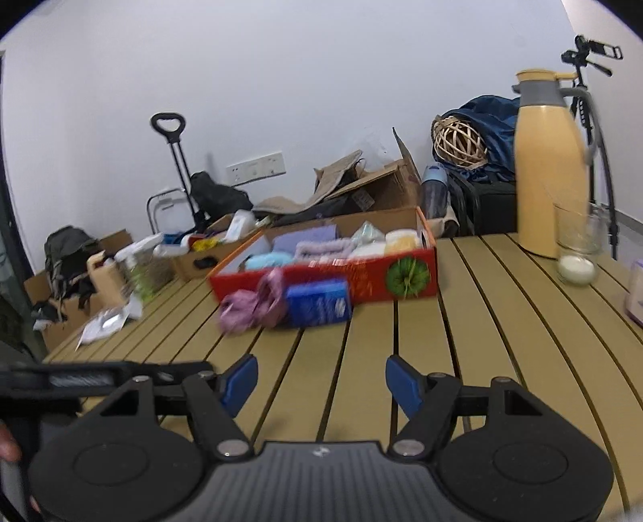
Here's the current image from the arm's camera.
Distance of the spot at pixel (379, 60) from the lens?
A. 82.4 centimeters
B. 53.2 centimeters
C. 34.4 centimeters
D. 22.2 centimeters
A. 82.4 centimeters

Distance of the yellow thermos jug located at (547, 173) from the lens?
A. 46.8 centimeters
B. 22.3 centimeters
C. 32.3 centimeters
C. 32.3 centimeters

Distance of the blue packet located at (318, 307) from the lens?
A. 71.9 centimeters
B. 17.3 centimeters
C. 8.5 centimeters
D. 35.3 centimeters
D. 35.3 centimeters

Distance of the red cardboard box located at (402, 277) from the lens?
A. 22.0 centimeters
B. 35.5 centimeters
B. 35.5 centimeters

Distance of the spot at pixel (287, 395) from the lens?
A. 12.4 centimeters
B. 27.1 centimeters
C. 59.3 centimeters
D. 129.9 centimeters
B. 27.1 centimeters

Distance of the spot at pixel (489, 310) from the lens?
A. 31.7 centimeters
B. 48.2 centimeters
A. 31.7 centimeters

